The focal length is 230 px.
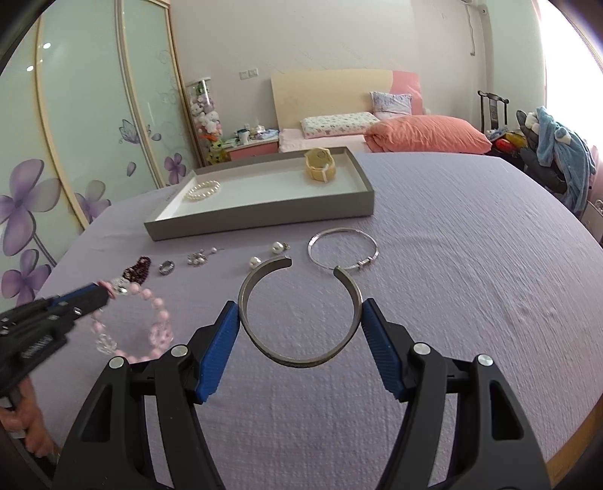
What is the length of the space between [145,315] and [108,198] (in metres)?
1.231

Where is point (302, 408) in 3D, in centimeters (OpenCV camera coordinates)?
(0.1, 10.6, 12.4)

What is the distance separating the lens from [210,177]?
1.469 ft

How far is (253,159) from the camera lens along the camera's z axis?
1.434ft

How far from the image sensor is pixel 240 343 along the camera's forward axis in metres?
0.169

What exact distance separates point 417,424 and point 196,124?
2.356 meters

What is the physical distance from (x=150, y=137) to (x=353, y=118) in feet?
5.370

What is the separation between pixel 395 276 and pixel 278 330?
11.5 centimetres

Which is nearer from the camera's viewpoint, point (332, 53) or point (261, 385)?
point (261, 385)

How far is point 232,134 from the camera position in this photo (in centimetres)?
207.0

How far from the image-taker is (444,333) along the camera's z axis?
0.481 feet

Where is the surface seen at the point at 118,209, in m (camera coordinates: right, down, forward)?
(-0.483, -0.096, 0.472)

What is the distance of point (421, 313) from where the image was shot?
166 mm

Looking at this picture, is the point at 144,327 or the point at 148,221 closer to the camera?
the point at 144,327

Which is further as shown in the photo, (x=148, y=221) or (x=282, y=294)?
(x=148, y=221)

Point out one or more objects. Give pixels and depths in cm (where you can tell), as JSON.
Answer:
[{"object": "lilac bedspread", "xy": [452, 264], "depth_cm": 19.9}, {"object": "open silver metal cuff bangle", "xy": [297, 358]}]

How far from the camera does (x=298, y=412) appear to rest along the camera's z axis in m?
0.123

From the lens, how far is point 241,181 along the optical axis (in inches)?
16.47
